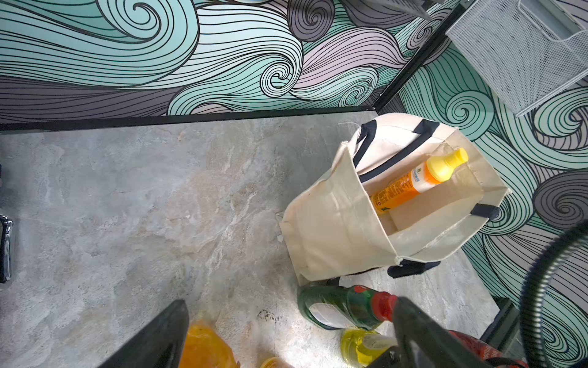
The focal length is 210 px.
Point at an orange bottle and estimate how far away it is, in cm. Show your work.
Location: (433, 171)
Opposite edges: (414, 168), (425, 190)
Apparent size = sqrt((425 - 414)**2 + (190 - 168)**2) = 25 px
Physical size ~ 5.1 cm
Depth = focal length * physical size / apparent size = 210 * 5.1 / 25 = 42.8 cm
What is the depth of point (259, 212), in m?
0.453
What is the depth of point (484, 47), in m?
0.516
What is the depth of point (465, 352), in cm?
6.3
